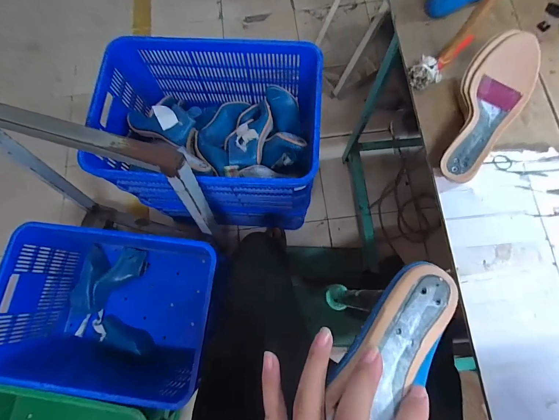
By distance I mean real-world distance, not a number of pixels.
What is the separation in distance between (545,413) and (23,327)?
1324mm

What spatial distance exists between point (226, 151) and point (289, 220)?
13.30 inches

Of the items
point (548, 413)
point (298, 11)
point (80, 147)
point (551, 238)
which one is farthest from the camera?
point (298, 11)

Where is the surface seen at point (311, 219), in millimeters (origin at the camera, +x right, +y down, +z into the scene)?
(144, 43, 1297)

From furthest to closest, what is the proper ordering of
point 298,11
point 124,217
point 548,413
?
1. point 298,11
2. point 124,217
3. point 548,413

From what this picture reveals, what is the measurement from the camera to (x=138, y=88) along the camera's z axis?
0.936 m

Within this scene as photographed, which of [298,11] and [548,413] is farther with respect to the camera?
[298,11]

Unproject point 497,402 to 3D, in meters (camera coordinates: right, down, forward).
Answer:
(0.317, 0.281, 0.416)

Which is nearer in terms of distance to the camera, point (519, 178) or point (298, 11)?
point (519, 178)

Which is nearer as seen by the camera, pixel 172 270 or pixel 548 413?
pixel 548 413

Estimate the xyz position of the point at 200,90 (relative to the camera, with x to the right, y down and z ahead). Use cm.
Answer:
(-28.5, -43.1, 102.8)

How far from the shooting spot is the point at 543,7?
60.6 cm

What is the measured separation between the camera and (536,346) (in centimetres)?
43.6

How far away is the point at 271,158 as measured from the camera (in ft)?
3.093

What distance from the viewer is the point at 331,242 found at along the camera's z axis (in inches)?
50.43

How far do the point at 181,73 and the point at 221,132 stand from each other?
23.6cm

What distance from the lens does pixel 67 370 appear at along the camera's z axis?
0.910 metres

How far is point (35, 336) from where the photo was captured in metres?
0.980

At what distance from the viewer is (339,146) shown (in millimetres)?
1310

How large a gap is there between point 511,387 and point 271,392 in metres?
0.422

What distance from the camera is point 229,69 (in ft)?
3.106

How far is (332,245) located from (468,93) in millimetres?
864

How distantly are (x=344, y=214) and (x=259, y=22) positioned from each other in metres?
1.231
